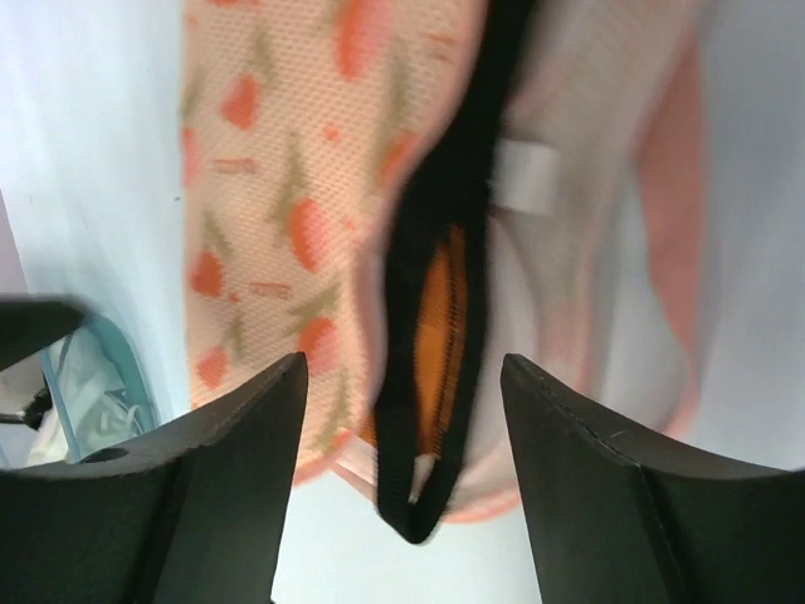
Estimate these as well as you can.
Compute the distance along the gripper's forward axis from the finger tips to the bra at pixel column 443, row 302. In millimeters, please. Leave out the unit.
37

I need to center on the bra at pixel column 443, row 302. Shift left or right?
right

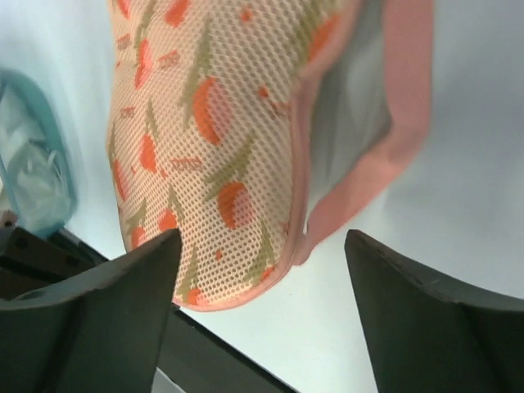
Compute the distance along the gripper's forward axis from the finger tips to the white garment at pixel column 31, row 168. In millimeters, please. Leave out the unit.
210

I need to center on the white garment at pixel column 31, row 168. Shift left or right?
left

